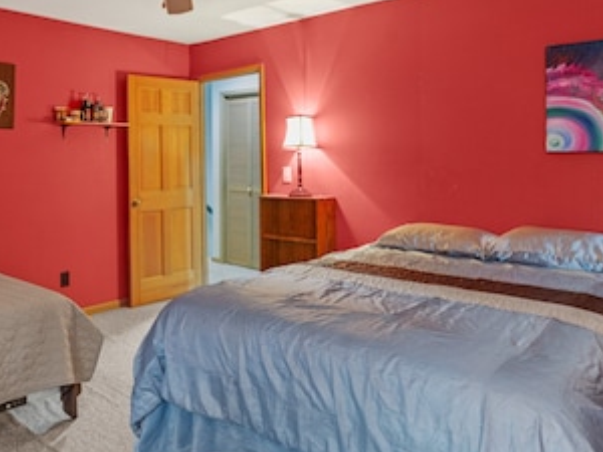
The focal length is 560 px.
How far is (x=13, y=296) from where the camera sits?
8.72 ft

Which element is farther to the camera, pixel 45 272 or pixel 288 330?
pixel 45 272

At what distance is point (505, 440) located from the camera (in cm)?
167

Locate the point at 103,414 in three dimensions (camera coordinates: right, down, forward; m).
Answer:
(-1.05, 0.98, 2.96)

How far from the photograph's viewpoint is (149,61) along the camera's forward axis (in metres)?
4.91

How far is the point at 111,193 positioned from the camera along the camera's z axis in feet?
15.4

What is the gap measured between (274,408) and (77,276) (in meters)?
2.94

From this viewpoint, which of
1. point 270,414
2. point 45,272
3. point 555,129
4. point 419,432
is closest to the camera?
point 419,432

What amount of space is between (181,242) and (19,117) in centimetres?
190

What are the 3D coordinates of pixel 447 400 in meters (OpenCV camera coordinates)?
(0.41, 0.50, 1.79)

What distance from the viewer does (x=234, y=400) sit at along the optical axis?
2.25 meters

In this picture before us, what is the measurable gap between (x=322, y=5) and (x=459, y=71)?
43.3 inches

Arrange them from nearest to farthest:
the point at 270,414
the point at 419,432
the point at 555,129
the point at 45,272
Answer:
the point at 419,432
the point at 270,414
the point at 555,129
the point at 45,272

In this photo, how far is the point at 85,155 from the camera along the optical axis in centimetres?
447

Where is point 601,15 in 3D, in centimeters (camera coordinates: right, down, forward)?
(165, -120, 332)

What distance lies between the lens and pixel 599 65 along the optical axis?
3.32 meters

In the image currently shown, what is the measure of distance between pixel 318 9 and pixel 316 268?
2.21 m

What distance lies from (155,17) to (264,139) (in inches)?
54.8

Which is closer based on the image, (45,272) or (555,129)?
(555,129)

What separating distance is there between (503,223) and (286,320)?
2.07 m

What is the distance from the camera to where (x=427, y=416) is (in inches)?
71.6

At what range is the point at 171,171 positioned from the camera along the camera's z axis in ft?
16.7

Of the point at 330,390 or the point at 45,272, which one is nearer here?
the point at 330,390
